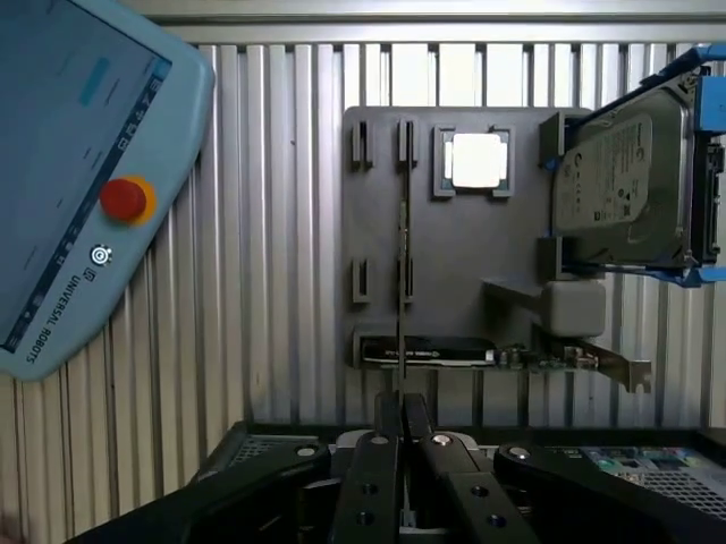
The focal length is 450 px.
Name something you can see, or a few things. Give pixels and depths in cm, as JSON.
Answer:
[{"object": "hard drive", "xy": [622, 181], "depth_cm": 27.1}, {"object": "light-blue teach pendant", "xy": [79, 159], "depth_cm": 34.2}]

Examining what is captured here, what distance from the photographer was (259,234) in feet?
1.240

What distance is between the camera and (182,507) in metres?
0.080

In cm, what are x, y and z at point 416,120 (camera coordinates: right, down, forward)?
(4.2, -11.9, 33.9)

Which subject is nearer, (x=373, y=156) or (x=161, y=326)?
(x=373, y=156)

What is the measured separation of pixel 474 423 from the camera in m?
0.388

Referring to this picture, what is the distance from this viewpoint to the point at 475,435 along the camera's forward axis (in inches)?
14.57

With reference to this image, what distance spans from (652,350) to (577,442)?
105 millimetres

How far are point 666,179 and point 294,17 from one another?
0.306 m

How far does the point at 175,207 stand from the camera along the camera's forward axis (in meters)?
0.378

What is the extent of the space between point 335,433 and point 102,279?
0.734 feet

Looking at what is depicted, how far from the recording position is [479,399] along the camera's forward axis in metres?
0.387

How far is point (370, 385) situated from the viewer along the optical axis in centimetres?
38.4

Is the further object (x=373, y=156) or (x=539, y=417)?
(x=539, y=417)

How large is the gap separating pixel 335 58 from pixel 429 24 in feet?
0.275

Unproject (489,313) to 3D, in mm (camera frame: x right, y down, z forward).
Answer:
(107, 30, 373)

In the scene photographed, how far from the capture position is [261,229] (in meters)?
0.378

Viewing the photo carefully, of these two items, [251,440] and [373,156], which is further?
[251,440]
